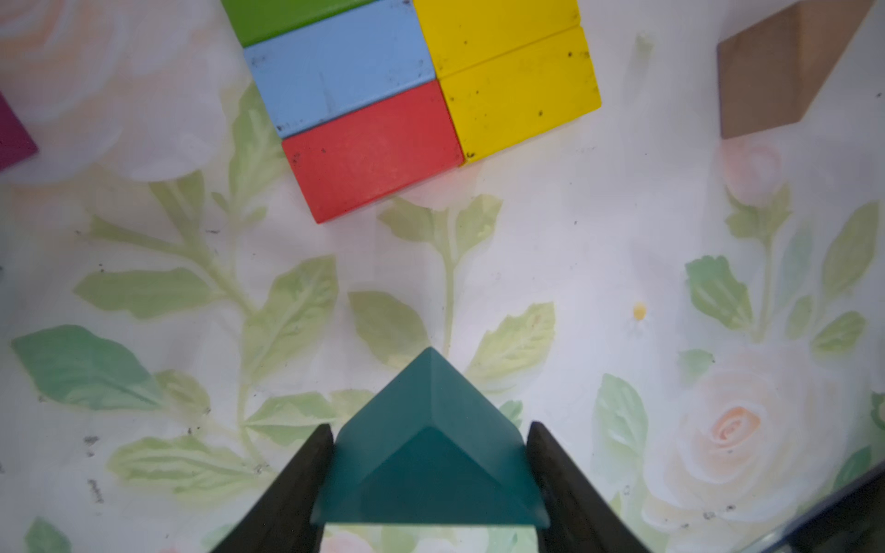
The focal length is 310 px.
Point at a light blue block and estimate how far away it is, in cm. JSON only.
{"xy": [324, 70], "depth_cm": 10.9}
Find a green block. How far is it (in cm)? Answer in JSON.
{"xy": [428, 459], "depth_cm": 6.8}
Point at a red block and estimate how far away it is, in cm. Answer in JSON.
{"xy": [392, 144], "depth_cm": 11.5}
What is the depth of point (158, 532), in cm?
13.6
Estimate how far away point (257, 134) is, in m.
0.121
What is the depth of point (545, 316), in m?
0.150
